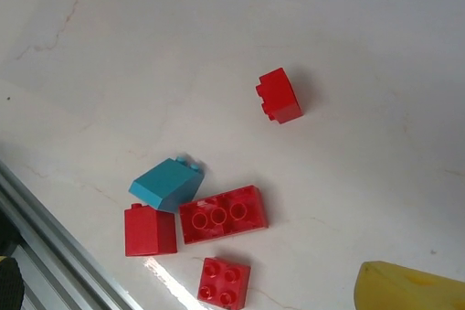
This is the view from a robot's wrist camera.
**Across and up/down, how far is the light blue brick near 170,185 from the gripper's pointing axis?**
left by 0.012 meters, then down by 0.082 meters

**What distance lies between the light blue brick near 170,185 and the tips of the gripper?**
approx. 0.192 meters

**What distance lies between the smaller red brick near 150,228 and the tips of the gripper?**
approx. 0.198 meters

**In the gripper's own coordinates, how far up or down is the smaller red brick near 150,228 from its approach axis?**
down by 0.114 meters

